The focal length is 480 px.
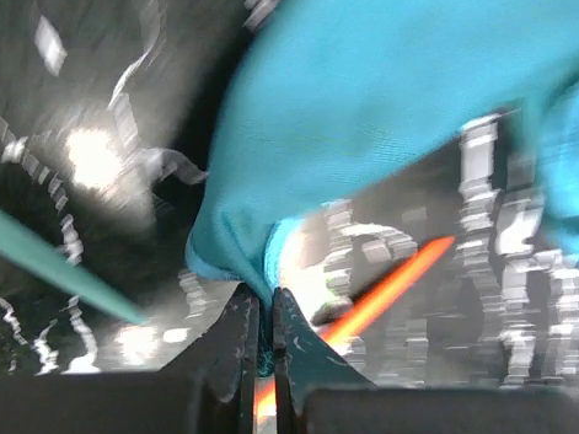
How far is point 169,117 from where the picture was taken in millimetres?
147

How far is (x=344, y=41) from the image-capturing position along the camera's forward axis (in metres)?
0.168

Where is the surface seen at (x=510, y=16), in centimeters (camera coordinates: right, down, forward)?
(9.2, -8.3, 20.3)

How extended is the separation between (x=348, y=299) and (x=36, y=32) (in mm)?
143

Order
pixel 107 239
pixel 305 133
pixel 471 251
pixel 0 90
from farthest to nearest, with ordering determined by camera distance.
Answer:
pixel 471 251 > pixel 305 133 > pixel 107 239 > pixel 0 90

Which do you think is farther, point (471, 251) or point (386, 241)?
point (471, 251)

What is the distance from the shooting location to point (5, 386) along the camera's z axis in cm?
3.2

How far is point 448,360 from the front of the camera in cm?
24.4

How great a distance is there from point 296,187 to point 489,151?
0.381 feet

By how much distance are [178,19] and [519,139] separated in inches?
7.01

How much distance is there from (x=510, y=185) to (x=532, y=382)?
0.446ft

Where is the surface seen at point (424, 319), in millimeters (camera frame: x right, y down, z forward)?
(64, 49, 228)

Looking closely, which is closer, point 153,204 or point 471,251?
point 153,204

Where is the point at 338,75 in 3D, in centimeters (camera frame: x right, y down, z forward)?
(1.7, -4.9, 16.8)

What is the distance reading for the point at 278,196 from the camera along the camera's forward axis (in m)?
0.159

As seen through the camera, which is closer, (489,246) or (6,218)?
(6,218)

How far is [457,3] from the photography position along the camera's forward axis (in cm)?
19.0

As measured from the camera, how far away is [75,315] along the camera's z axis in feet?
0.464

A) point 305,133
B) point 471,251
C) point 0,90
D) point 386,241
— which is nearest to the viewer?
point 0,90

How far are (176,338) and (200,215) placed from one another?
0.149ft

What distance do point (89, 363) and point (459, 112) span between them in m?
0.166

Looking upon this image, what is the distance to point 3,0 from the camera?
11.9 centimetres

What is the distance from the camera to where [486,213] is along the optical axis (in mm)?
238
